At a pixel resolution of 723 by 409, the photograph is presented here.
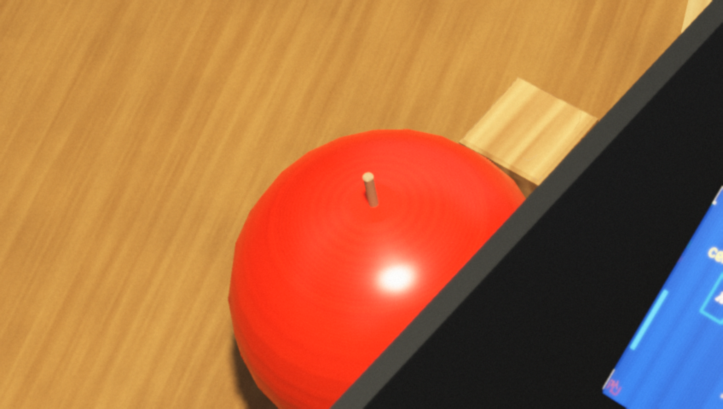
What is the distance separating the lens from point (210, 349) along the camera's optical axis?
0.63 metres

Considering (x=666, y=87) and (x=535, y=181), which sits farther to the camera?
(x=535, y=181)

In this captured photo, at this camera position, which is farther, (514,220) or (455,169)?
(455,169)

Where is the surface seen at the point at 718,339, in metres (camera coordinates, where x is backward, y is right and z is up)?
(-0.431, 0.064, -0.024)

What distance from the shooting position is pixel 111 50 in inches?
27.41

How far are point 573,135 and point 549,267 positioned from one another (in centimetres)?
12.0

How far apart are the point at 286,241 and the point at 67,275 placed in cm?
10.8

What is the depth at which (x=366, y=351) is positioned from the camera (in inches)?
21.72

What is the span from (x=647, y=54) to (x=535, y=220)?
188mm

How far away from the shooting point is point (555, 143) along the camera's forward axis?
0.62 metres

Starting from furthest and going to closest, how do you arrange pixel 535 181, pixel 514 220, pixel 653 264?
pixel 535 181
pixel 653 264
pixel 514 220

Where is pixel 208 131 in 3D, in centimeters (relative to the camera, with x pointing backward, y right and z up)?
(-67.4, -4.3, 2.0)

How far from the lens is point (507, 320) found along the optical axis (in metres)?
0.51

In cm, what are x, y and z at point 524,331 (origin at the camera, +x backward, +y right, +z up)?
(-51.4, 3.5, -2.7)

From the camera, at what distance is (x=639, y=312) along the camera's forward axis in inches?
22.07

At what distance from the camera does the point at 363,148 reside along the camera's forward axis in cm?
57.4

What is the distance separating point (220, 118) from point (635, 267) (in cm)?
17.0

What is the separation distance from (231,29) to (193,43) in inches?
0.45

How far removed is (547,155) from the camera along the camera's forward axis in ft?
2.04

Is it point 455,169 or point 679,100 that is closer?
point 679,100

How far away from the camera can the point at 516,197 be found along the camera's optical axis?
1.887 ft

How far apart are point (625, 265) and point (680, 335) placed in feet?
0.35

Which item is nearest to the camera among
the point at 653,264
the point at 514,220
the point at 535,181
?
the point at 514,220
